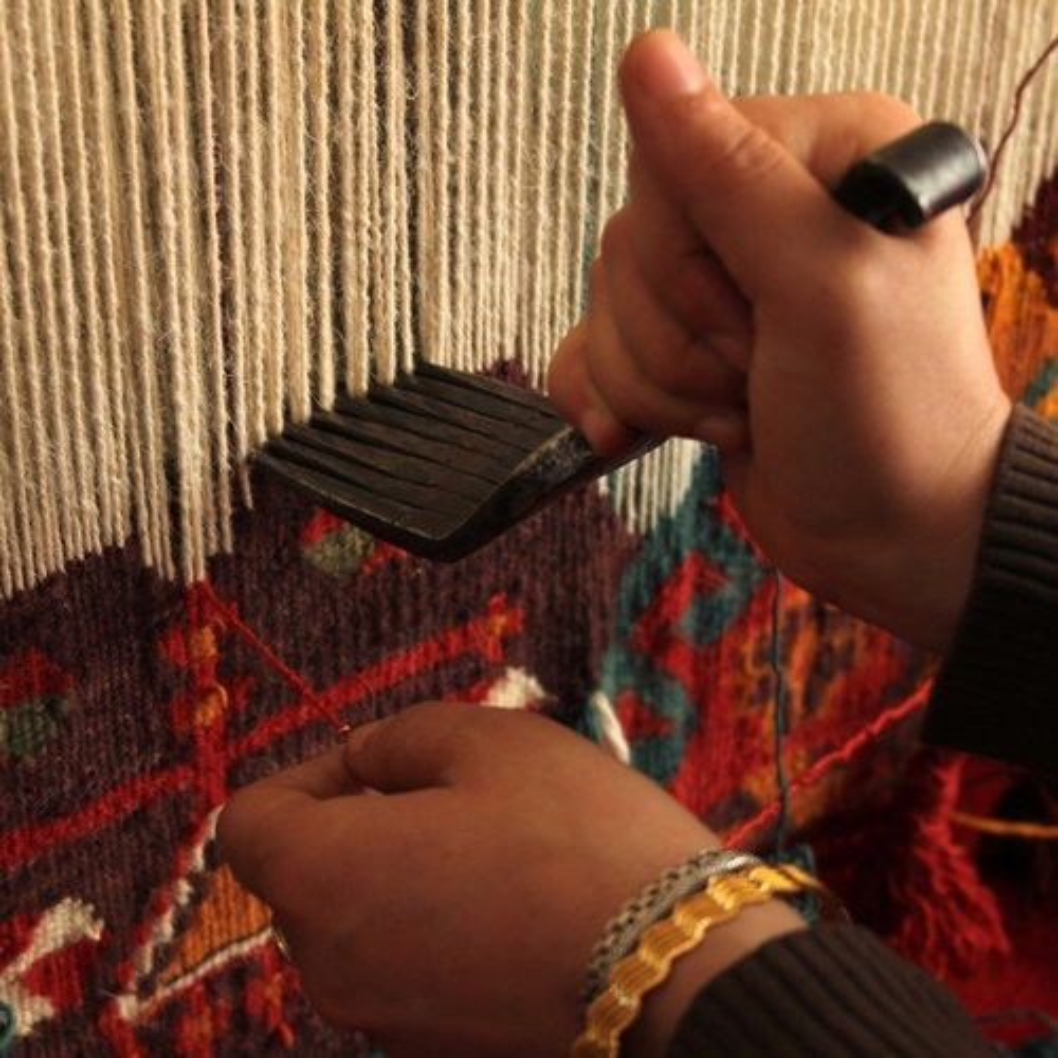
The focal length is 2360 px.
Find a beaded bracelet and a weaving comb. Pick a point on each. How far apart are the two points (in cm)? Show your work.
Beaded bracelet: at (654, 910), depth: about 59.3 cm
Weaving comb: at (511, 434), depth: about 68.9 cm
Difference in the image plane: about 12.9 cm
Depth difference = 68.9 - 59.3 = 9.6 cm
Straight-line distance = sqrt(difference in the image plane^2 + depth difference^2) = sqrt(12.9^2 + 9.6^2) = 16.1 cm
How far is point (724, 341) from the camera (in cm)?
62.4
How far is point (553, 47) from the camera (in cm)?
73.8
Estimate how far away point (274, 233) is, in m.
0.692
